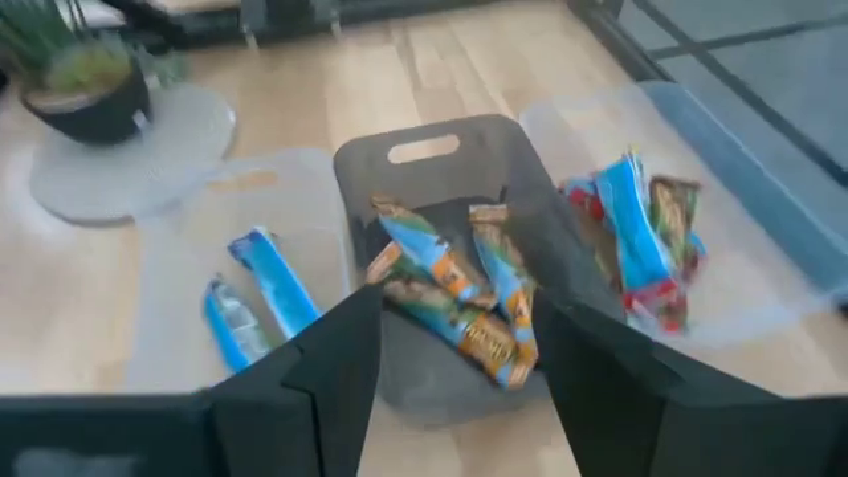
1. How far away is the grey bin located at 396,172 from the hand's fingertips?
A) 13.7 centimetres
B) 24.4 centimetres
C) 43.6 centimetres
B
